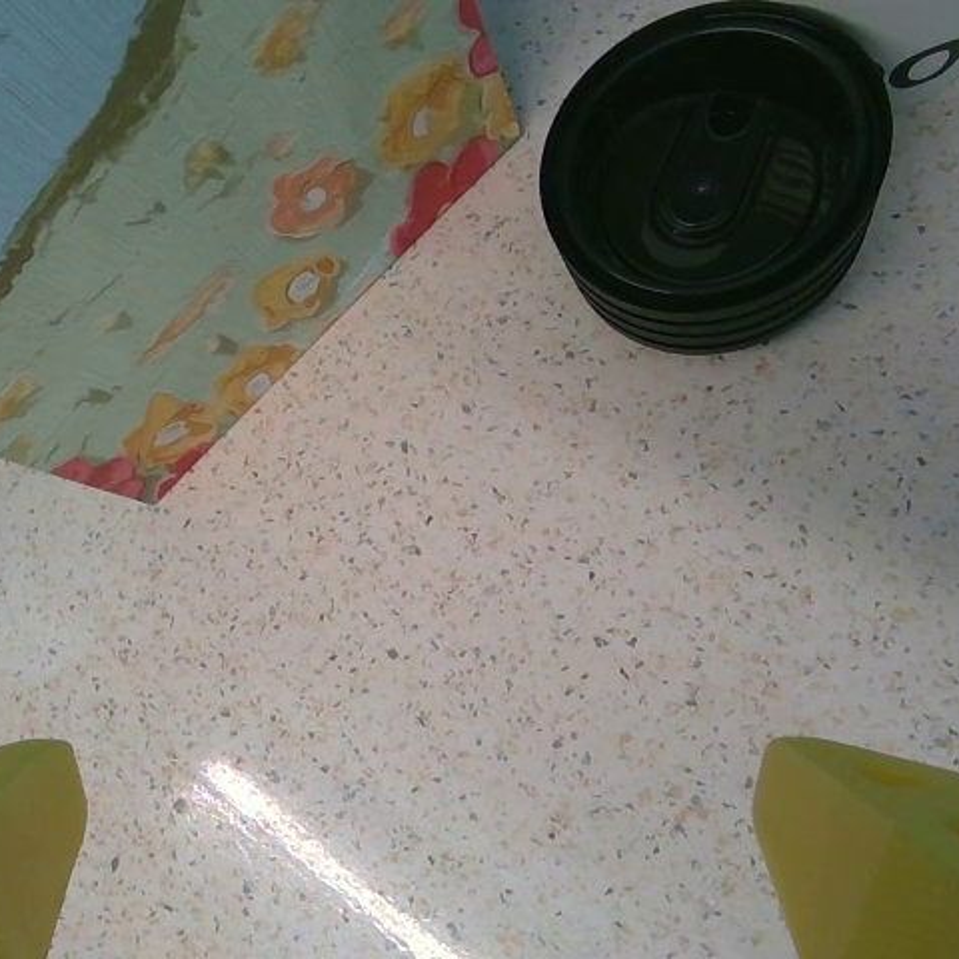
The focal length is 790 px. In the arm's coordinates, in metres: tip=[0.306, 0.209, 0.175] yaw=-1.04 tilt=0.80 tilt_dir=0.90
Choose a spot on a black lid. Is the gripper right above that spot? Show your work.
Black lid: at (718, 150)
Where the gripper would land: (601, 733)
Offset right in the picture ≈ 0.051 m
Offset up in the picture ≈ 0.162 m
Picture right, in the arm's axes = (cos(yaw), sin(yaw)) = (cos(-1.04), sin(-1.04)) = (0.506, -0.862)
Picture up, in the arm's axes = (-sin(yaw), cos(yaw)) = (0.862, 0.506)
Move = offset right · picture right + offset up · picture up = 0.051 · (0.506, -0.862) + 0.162 · (0.862, 0.506) = (0.165, 0.038) m
New position = tip + move = (0.306, 0.209) + (0.165, 0.038) = (0.471, 0.247) m
Length of the move = √(0.165² + 0.038²) = 0.169 m
Lined up (within 0.02 m)? 0.169 ≥ 0.02, so no
